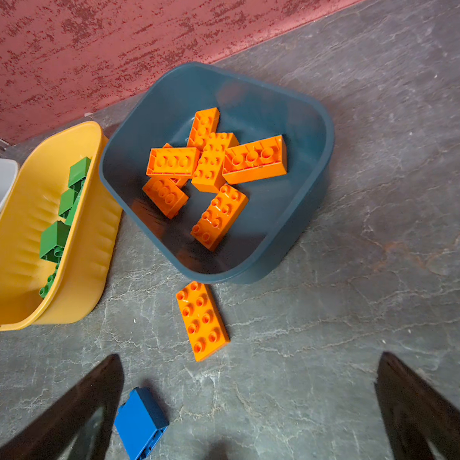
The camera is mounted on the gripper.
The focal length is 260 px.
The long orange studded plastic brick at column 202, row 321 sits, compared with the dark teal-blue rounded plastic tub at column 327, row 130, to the left in the photo.
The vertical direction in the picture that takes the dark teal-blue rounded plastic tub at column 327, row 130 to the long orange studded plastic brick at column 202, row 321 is down.
